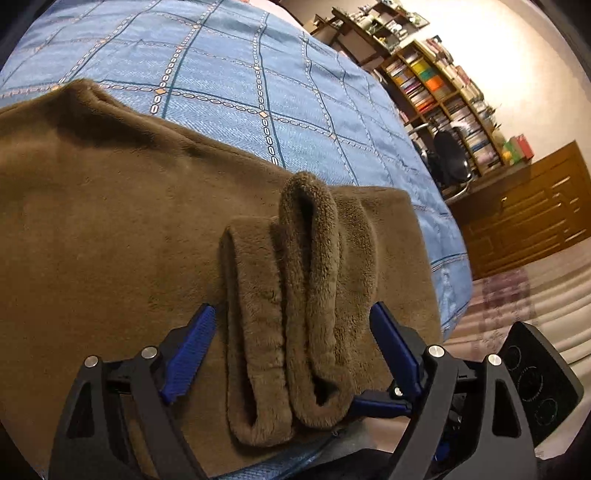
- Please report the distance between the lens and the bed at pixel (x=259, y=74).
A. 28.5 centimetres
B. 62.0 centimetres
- A.
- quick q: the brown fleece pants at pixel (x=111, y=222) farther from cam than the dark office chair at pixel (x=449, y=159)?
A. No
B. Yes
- A.
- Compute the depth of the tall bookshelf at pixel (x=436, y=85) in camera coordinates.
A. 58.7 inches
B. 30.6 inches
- A.
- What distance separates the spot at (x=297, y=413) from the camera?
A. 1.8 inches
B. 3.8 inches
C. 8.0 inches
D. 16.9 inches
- B.
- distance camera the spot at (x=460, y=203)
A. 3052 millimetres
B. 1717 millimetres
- B.
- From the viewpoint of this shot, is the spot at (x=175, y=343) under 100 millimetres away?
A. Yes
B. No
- A.
